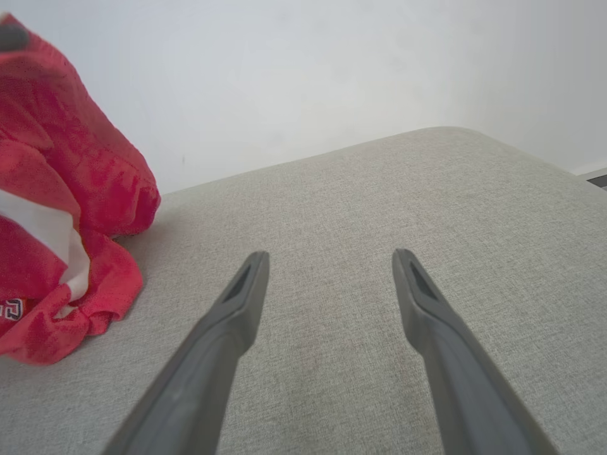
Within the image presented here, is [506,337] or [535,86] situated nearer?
[506,337]

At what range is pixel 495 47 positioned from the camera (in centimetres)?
54.2

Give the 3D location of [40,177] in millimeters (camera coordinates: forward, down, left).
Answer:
(205, -30, 160)

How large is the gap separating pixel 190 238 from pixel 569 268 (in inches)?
12.20

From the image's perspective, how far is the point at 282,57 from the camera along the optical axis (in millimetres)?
543

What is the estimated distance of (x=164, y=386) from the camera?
63mm

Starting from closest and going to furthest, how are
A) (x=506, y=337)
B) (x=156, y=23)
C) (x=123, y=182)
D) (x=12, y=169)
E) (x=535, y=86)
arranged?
(x=506, y=337), (x=12, y=169), (x=123, y=182), (x=156, y=23), (x=535, y=86)

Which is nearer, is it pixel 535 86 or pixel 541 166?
pixel 541 166

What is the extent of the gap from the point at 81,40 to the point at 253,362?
1.902ft

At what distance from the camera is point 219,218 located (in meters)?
0.332

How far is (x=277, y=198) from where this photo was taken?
1.122 feet

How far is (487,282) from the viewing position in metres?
0.185

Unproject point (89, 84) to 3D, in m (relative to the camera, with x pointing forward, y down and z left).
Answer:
(0.541, -0.227, 0.340)

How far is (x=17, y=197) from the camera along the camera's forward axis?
193mm

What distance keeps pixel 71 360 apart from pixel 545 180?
417 mm

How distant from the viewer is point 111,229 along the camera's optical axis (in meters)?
0.281

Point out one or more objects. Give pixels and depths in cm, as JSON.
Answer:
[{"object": "red garment", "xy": [32, 209], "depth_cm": 20.2}]

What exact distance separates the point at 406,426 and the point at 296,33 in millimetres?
574
